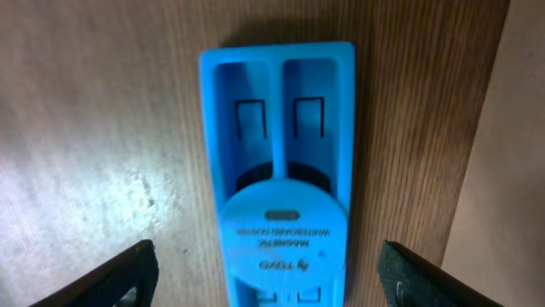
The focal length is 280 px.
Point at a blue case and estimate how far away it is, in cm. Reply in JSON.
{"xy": [277, 89], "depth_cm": 9.7}
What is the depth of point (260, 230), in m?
0.11
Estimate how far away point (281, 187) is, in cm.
10.2
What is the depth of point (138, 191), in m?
0.14
